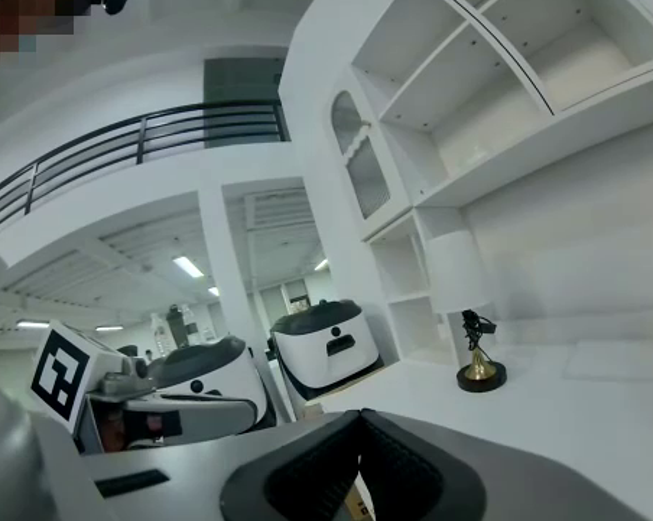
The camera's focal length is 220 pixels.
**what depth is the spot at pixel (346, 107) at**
795 mm

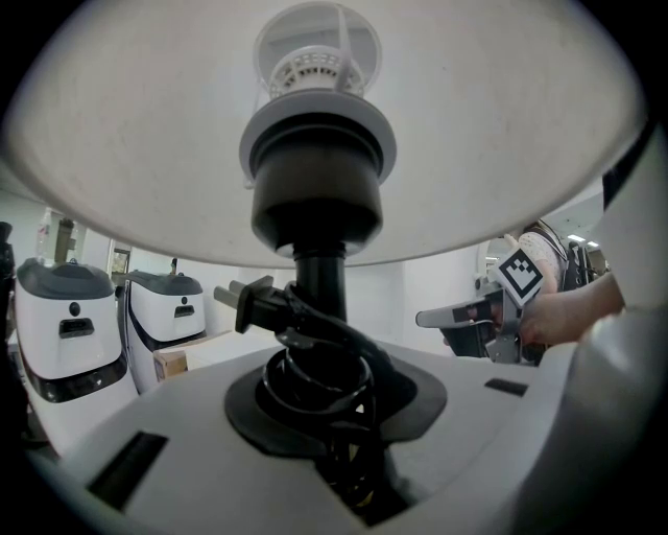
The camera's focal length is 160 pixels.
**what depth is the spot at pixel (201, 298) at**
990 mm

